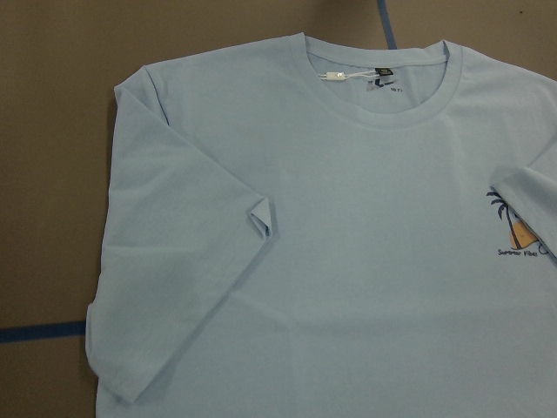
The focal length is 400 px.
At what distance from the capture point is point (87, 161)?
0.331 m

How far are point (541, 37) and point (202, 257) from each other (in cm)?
47.2

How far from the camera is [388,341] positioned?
314 mm

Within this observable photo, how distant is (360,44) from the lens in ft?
1.398

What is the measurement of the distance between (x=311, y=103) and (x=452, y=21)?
0.710 ft

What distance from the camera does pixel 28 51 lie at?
35.8 cm

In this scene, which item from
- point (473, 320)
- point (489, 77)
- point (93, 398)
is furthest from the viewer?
point (489, 77)

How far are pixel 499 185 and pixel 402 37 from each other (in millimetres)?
190

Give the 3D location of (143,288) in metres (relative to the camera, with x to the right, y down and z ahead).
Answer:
(-0.101, 0.058, 0.302)

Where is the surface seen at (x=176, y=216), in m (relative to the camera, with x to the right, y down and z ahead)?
(-0.083, 0.004, 0.326)

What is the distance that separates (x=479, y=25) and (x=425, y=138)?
185mm

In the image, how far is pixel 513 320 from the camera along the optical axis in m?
0.337

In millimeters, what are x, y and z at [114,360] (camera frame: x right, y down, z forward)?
(-115, 104, 282)

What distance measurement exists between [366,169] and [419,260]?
0.094m

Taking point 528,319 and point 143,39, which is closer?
point 528,319

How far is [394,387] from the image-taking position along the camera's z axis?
0.986ft

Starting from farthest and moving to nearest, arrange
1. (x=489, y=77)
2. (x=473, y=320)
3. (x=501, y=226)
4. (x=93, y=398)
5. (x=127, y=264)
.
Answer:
1. (x=489, y=77)
2. (x=501, y=226)
3. (x=473, y=320)
4. (x=127, y=264)
5. (x=93, y=398)

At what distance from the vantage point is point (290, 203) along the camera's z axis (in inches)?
13.62

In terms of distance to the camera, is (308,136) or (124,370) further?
(308,136)

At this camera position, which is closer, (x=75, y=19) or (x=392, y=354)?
(x=392, y=354)

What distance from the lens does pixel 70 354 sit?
279mm

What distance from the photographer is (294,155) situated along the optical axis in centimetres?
36.4

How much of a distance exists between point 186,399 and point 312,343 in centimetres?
9.8
